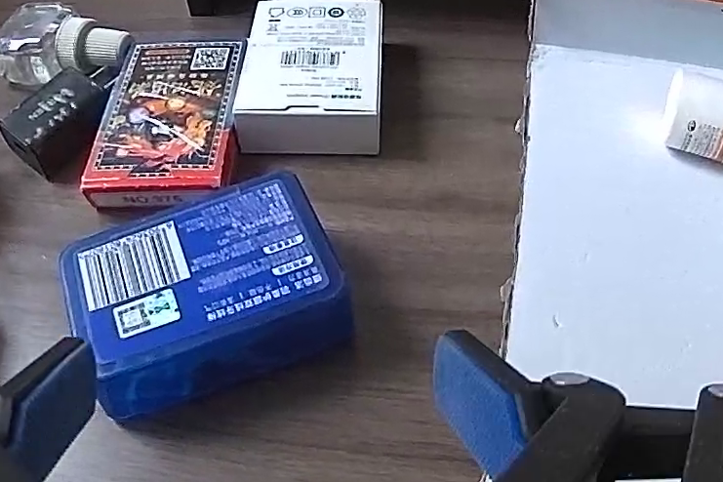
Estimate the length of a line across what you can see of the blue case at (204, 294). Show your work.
True span: about 6.2 cm
Endpoints: (175, 208), (235, 382)
Span in the image = sqrt((235 - 175)^2 + (382 - 208)^2) = 184 px
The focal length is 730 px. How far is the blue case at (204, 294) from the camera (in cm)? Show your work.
Depth = focal length * true span / span in the image = 730 * 6.2 / 184 = 24.6 cm
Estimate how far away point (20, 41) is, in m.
0.342
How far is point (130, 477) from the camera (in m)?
0.217
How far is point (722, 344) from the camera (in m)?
0.210
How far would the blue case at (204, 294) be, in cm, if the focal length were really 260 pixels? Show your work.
Depth = focal length * true span / span in the image = 260 * 6.2 / 184 = 8.8 cm
